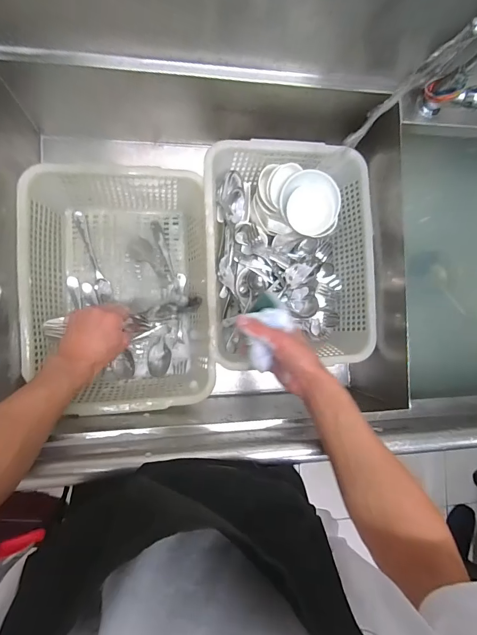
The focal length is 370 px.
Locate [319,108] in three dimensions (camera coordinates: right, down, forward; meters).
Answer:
(0.163, -0.423, 0.752)

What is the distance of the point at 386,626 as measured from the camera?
0.23m

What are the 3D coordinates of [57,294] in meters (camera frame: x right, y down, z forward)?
(-0.324, -0.040, 0.664)

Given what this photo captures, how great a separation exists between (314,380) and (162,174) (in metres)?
0.43

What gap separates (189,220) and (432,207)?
63.2 cm

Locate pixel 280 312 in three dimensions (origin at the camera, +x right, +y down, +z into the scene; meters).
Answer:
(0.060, -0.007, 0.526)

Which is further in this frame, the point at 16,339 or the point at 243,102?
the point at 243,102

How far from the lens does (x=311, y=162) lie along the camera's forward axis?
2.283 feet

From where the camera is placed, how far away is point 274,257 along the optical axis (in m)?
0.72

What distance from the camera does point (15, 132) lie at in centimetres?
58.4

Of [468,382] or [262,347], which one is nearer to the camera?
[262,347]

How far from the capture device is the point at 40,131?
683 millimetres

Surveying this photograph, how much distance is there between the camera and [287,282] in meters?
0.72

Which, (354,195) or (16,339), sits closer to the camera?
(16,339)

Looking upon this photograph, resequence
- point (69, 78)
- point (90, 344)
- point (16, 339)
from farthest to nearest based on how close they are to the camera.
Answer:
point (69, 78)
point (16, 339)
point (90, 344)

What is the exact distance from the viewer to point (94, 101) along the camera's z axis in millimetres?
680

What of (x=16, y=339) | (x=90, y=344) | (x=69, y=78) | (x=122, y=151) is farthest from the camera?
(x=122, y=151)

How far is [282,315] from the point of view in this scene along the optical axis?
0.52 m

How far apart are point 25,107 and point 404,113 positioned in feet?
2.14

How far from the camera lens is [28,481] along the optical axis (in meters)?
0.40

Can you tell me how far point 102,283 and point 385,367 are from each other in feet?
1.79

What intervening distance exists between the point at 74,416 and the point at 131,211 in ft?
1.25

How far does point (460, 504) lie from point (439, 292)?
116.5cm
